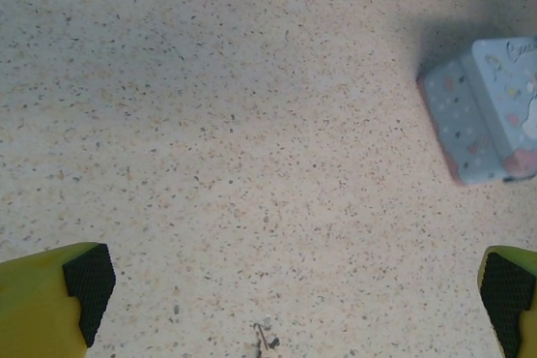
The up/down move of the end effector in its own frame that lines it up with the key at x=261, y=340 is 175 millimetres down.
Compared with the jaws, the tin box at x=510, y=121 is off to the right.
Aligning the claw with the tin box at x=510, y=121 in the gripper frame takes 191 millimetres to the right and 74 millimetres down.
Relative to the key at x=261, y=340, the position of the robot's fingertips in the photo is higher.
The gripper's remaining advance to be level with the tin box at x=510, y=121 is 231 millimetres.
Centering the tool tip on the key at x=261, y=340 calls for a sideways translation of 21 millimetres to the left.
